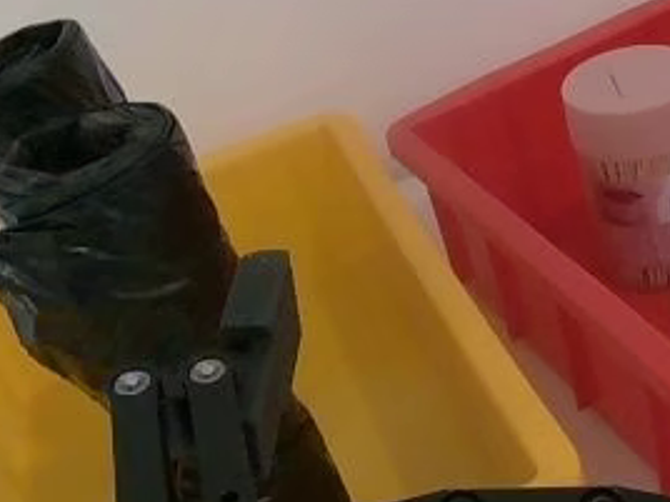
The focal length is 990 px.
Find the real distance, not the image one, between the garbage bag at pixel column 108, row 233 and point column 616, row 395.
17.5 cm
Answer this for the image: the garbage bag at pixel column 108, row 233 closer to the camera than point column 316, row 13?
Yes
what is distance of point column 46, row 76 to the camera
27.7 cm
